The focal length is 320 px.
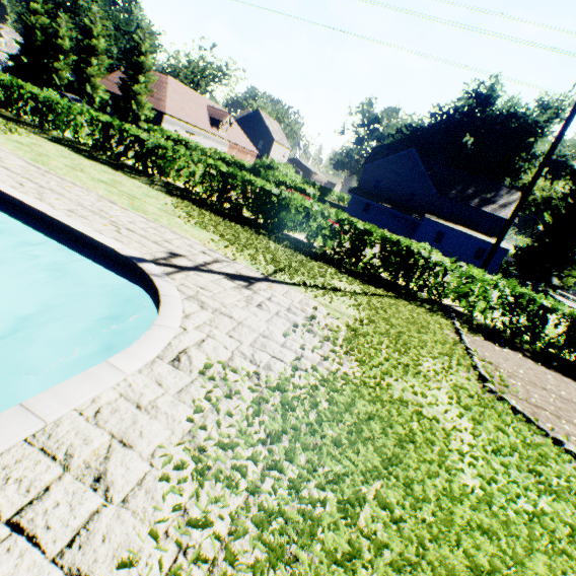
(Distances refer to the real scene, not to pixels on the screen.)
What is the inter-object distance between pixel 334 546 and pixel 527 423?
5.14m

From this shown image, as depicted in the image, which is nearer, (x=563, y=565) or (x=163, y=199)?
(x=563, y=565)

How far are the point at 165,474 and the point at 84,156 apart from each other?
1528cm

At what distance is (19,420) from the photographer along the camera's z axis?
2.62m

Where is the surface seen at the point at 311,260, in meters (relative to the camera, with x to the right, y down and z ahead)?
(0.85, -1.01, 11.43)

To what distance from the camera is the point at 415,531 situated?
9.69ft

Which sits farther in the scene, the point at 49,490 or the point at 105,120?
the point at 105,120

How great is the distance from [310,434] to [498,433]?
3419mm

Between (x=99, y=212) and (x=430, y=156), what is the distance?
56899mm

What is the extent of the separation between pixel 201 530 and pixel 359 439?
6.61ft

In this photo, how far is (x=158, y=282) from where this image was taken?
559cm

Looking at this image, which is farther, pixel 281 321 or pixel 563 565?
pixel 281 321

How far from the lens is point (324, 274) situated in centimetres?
1024

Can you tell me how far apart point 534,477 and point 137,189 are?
1299cm

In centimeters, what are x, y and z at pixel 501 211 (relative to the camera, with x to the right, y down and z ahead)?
(2789, -1006, 4158)

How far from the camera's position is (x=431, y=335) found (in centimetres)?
835

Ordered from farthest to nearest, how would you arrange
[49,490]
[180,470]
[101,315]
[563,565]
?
1. [101,315]
2. [563,565]
3. [180,470]
4. [49,490]

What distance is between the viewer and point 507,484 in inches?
160

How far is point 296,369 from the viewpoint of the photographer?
4.74 meters

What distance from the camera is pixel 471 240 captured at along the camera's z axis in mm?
38558

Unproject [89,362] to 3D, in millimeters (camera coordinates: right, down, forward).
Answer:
(-4257, 1586, 7113)

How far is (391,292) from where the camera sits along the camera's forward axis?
11234 millimetres

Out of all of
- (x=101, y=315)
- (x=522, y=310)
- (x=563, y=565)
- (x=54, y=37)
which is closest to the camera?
(x=563, y=565)
